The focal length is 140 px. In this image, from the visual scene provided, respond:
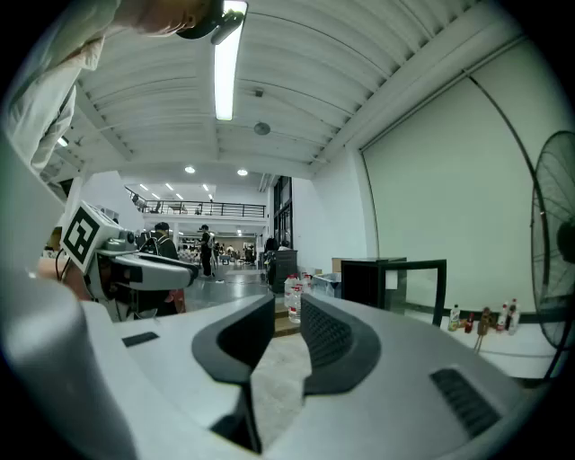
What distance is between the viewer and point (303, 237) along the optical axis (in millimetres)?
3080

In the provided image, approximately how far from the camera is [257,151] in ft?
7.320

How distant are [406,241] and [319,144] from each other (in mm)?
1976

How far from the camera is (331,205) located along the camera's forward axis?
2.152m

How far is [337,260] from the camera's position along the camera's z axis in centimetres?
192.9

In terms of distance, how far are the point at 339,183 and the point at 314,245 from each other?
1.275 meters

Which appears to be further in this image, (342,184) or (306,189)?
(306,189)

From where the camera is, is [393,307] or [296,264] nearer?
[393,307]

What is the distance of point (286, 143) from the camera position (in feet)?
6.813

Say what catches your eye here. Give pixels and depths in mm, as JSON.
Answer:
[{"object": "fridge", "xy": [368, 278], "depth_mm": 998}]

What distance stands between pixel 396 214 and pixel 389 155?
739 millimetres

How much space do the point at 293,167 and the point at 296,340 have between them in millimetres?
2838

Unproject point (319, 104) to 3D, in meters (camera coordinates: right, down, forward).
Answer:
(0.394, -1.527, 1.342)

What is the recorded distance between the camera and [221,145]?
1962 mm

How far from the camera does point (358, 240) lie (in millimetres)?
1606

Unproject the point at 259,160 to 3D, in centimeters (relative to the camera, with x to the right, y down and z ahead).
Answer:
(-54.1, -121.0, 233.8)

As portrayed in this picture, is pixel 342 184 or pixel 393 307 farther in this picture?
pixel 342 184

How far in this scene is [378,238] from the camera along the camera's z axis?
4.972 ft
